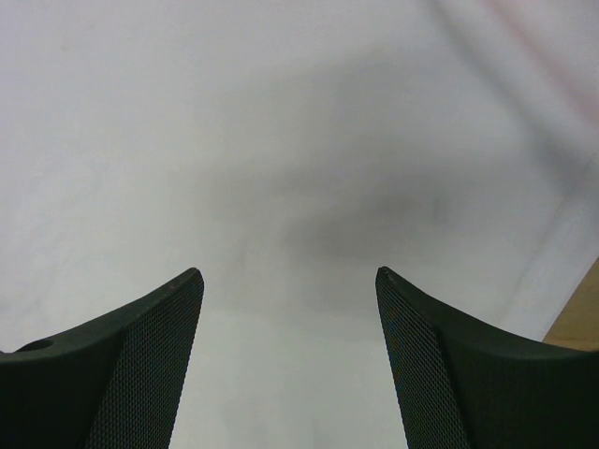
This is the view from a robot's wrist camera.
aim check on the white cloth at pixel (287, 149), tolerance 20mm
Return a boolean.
True
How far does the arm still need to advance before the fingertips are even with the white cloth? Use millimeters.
69
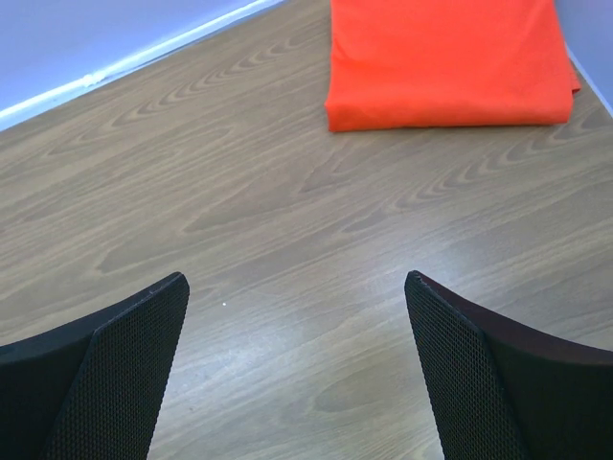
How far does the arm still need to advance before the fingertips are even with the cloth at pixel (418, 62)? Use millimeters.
291
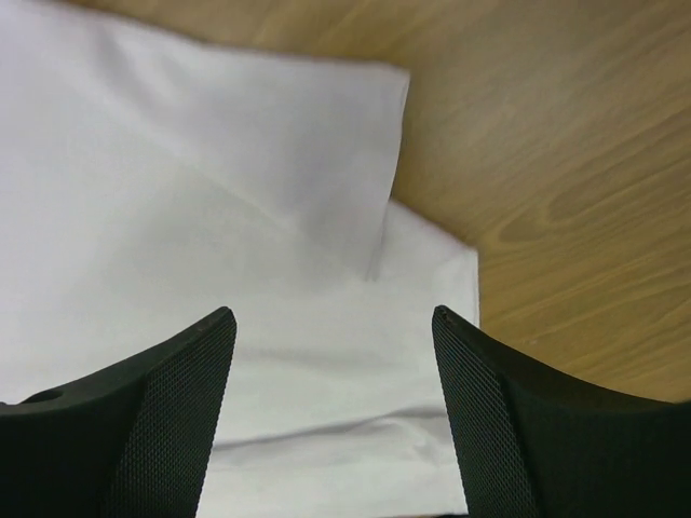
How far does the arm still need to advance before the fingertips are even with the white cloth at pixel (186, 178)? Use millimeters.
66
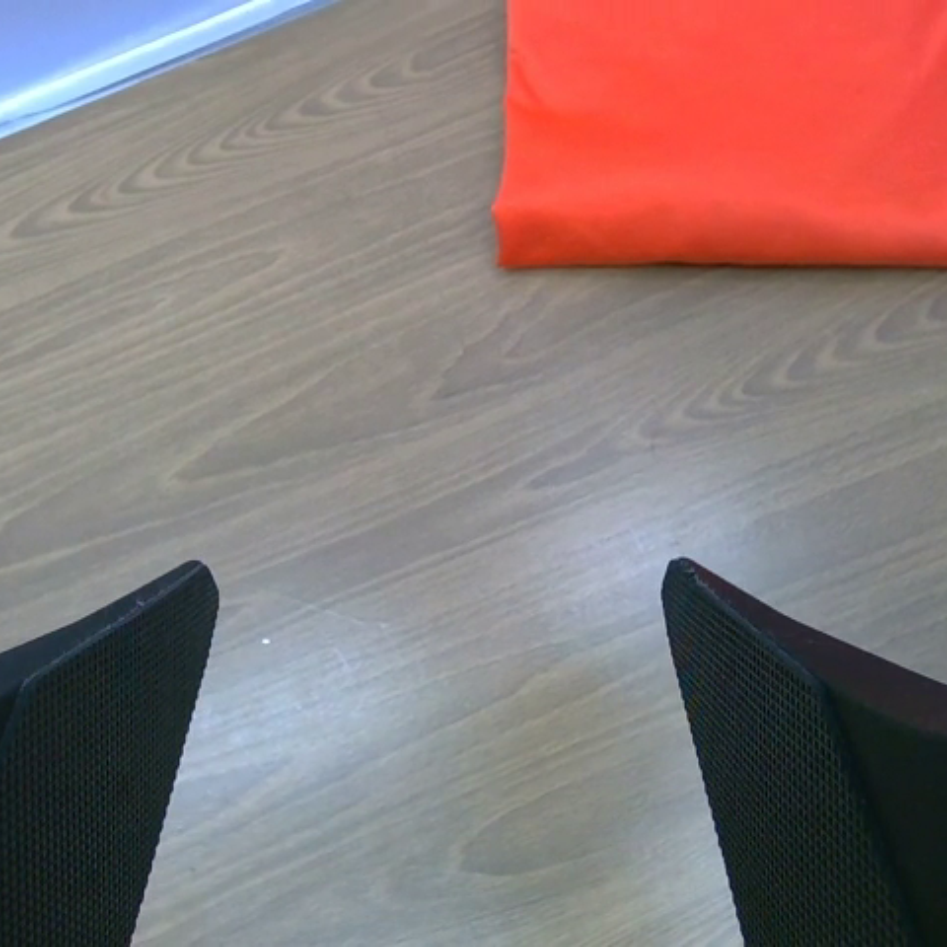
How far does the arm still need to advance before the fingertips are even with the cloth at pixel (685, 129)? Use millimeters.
272
